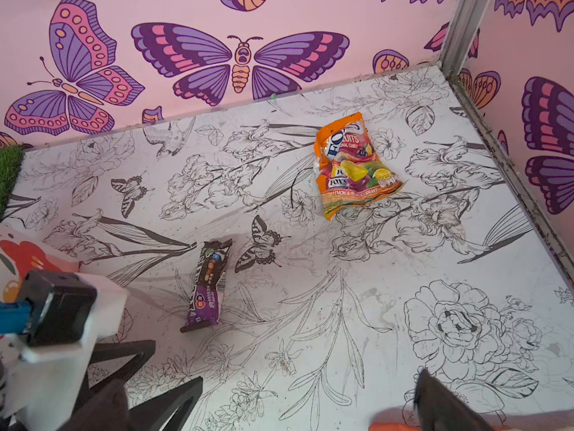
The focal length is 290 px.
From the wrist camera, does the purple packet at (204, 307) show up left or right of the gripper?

left

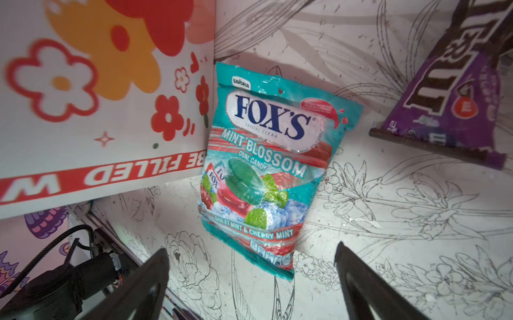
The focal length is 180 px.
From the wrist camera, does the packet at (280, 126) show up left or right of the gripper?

right

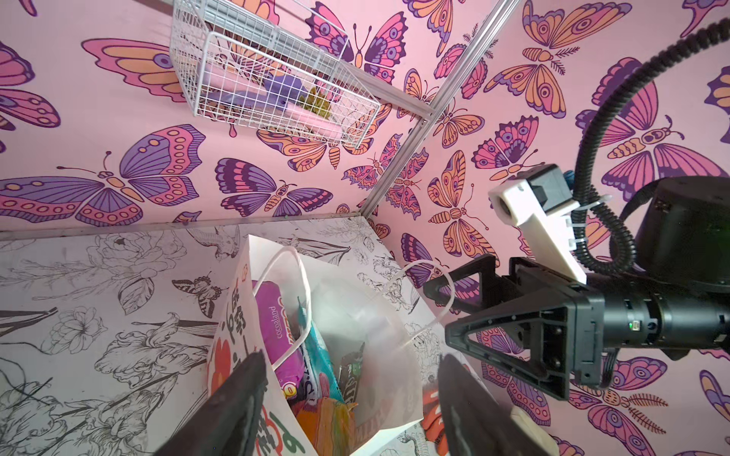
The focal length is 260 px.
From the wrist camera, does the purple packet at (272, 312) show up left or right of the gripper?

left

